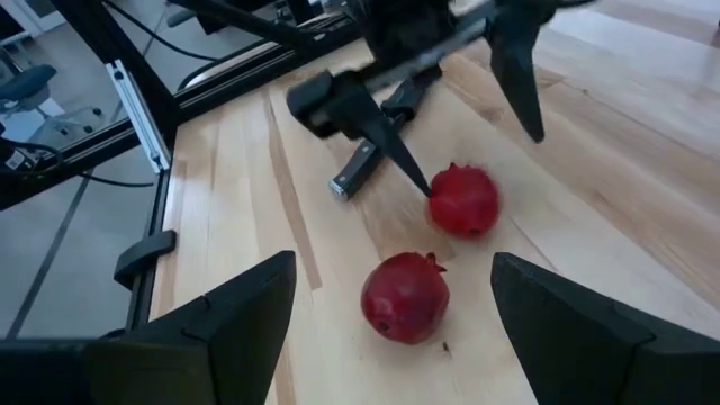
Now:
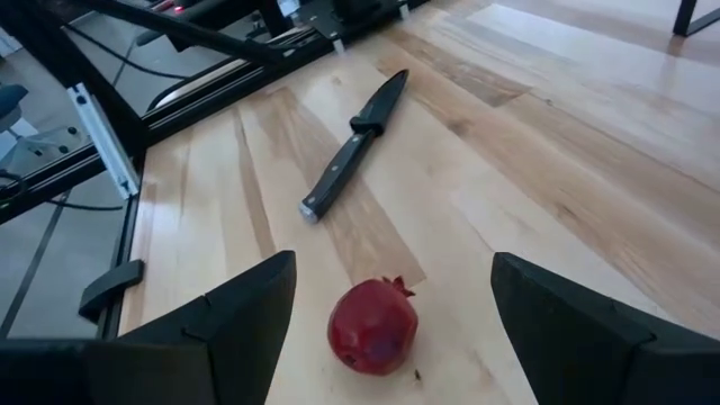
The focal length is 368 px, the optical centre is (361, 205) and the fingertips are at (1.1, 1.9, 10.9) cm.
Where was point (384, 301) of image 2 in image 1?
[417, 274]
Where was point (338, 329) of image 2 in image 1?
[370, 299]
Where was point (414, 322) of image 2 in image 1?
[446, 296]
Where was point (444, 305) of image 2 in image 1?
[474, 282]
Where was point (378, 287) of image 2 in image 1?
[412, 260]
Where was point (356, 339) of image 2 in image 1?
[390, 307]
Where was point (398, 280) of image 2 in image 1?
[430, 256]
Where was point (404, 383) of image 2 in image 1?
[432, 353]
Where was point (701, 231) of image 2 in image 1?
out of view
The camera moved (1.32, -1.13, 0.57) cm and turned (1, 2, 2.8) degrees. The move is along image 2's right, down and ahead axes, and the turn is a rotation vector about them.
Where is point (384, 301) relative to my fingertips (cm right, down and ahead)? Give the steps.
Same point in image 1: (417, 274)
Lens distortion: small
Corrected for the turn = (417, 274) rotated by (-1, -2, -2.8) degrees = (408, 278)
Parallax in x = 408 - 384 = 24 px
Pixels from centre = 408 - 361 = 47 px
Depth = (focal length × move right - pixels from centre × move ahead) / parallax = (368 × 1.32 - 47 × 0.57) / 24 = (485.76 - 26.79) / 24 = 458.97 / 24 = 19.1 cm
Right of the camera = (x - centre x) × depth / focal length = (384 - 361) × 19.1 / 368 = 1.2 cm
Down from the camera = (y - centre y) × depth / focal length = (301 - 205) × 19.1 / 368 = 5.0 cm
From the fingertips = (right, down, depth) - fingertips = (1.2, 5.0, 19.1) - (1.1, 1.9, 10.9) = (0.1, 3.1, 8.2) cm
Between the fingers? no
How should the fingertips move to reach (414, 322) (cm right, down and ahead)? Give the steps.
Same point in image 1: (446, 296)
Lens distortion: small
Corrected for the turn = (446, 296) rotated by (-1, -2, -2.8) degrees = (437, 298)
Parallax in y = 298 - 322 = -24 px
Pixels from centre = 298 - 205 = 93 px
Depth = (focal length × move down - pixels from centre × move ahead) / parallax = (368 × (-1.13) - 93 × 0.57) / (-24) = (-415.84 - 53.01) / (-24) = -468.85 / (-24) = 19.5 cm
Right of the camera = (x - centre x) × depth / focal length = (414 - 361) × 19.5 / 368 = 2.8 cm
Down from the camera = (y - centre y) × depth / focal length = (322 - 205) × 19.5 / 368 = 6.2 cm
From the fingertips = (right, down, depth) - fingertips = (2.8, 6.2, 19.5) - (1.1, 1.9, 10.9) = (1.7, 4.3, 8.6) cm
Between the fingers? no
